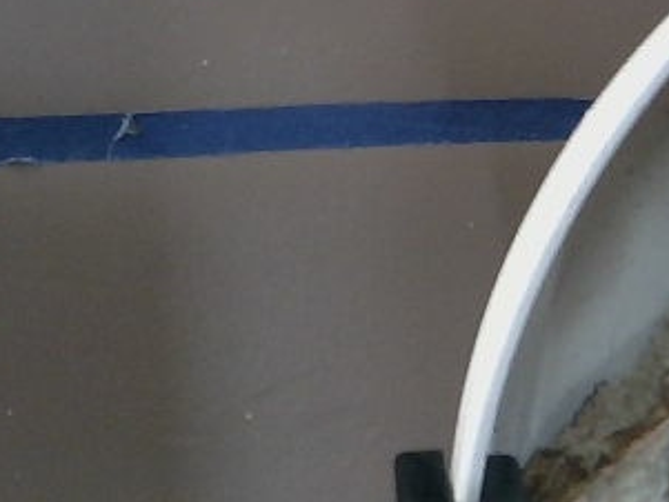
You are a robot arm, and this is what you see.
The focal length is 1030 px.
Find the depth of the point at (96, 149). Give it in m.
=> 0.223m
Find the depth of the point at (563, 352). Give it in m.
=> 0.179m
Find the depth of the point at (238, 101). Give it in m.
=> 0.225m
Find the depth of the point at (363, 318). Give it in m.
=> 0.251m
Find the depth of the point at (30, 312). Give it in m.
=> 0.234m
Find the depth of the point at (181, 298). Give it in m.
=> 0.240m
